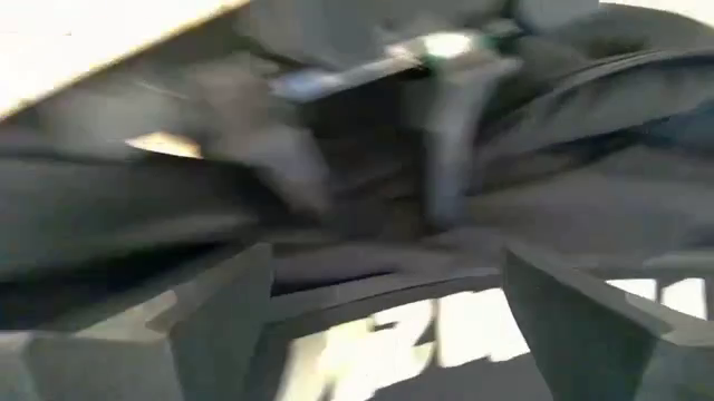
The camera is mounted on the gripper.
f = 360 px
distance camera the spot at (144, 98)
11.1 centimeters
What distance separates the spot at (587, 212) from the camera?
19.6 centimeters
Can you tell how far the spot at (479, 255) is from the camera?
18.8 centimeters
What distance is the spot at (512, 256) from the camera at?
10.0 centimeters
What's the camera's distance to the spot at (565, 285)?
7.8 centimeters
I need the actual distance from the spot at (479, 255) to the spot at (405, 250), not the on-screen one.
3.9 centimeters
Tell me how far it is between the spot at (587, 212) and the spot at (578, 375).
14.8 centimeters
